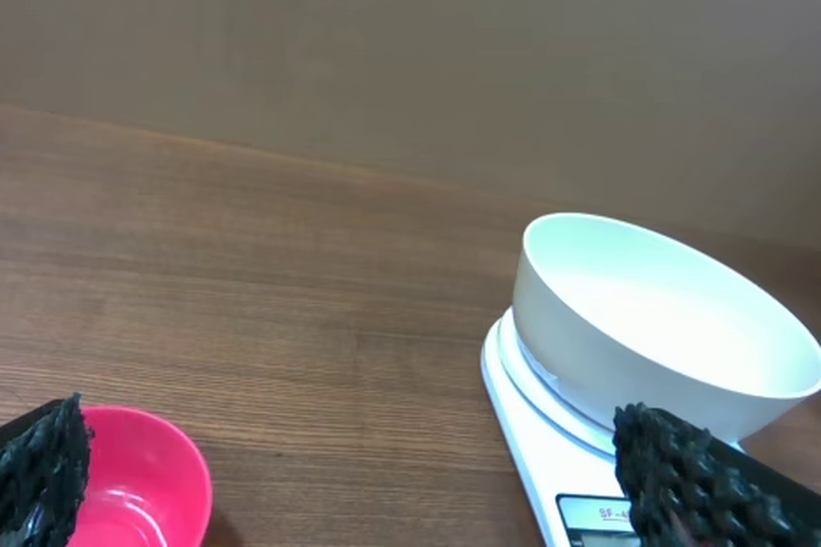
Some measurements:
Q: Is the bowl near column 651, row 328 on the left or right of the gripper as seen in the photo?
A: Right.
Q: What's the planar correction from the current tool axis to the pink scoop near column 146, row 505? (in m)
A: Go 0.092 m to the left and 0.136 m down.
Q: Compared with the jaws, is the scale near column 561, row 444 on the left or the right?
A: Right!
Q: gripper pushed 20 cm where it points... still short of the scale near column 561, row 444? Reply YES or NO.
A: NO
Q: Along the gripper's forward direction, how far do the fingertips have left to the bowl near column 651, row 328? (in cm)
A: Close to 25.4 cm.
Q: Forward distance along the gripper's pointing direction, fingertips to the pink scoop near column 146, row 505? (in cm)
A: Still 9.3 cm.
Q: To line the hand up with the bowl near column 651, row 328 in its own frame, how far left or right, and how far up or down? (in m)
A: To center the bowl near column 651, row 328 on the tool axis, the gripper moves 0.198 m to the right and 0.161 m down.
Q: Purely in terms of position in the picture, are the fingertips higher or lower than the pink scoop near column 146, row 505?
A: In the picture, the fingertips appear higher than the pink scoop near column 146, row 505.
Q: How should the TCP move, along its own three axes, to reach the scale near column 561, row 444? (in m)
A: The fingertips will meet the scale near column 561, row 444 after a gripper-frame move of 0.106 m to the right, 0.165 m down and 0.154 m forward.
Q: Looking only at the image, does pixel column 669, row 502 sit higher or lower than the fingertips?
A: Pixel column 669, row 502 is lower in the image.
